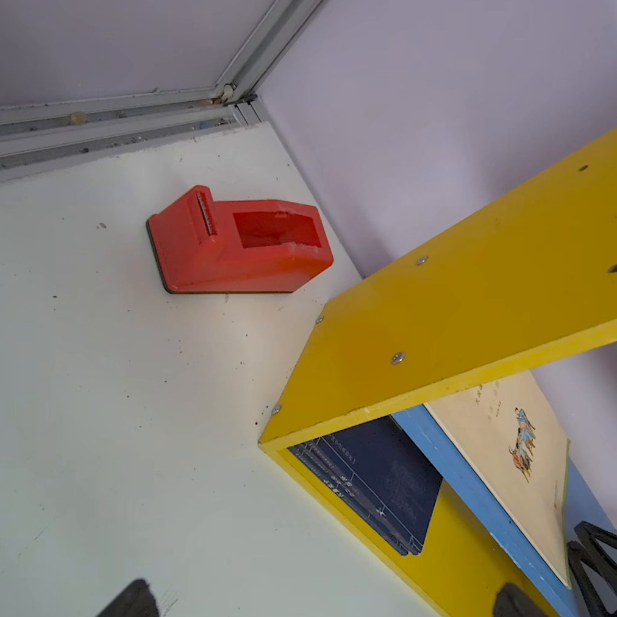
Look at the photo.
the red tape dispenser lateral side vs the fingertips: left
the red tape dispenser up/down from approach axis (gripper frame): up by 1.1 centimeters
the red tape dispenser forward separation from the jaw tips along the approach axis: 27.4 centimeters
